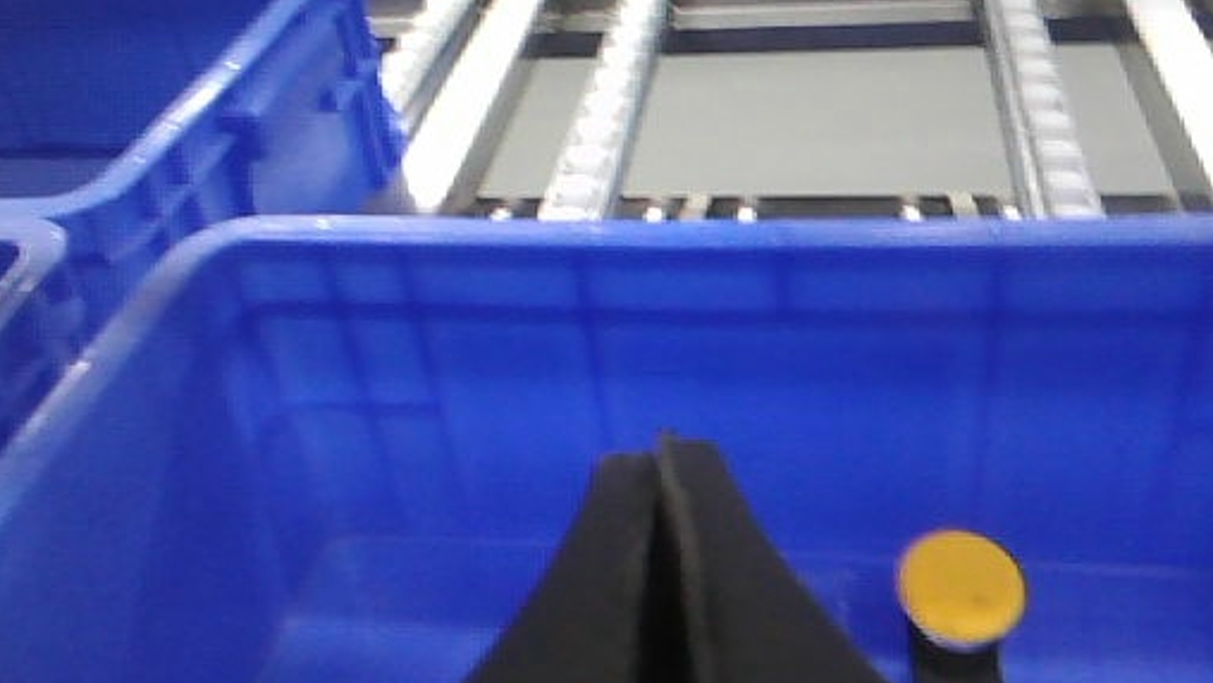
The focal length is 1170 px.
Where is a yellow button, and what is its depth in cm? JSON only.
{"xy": [958, 579], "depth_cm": 37.2}
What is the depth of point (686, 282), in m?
0.404
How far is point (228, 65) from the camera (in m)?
0.550
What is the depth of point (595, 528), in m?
0.096
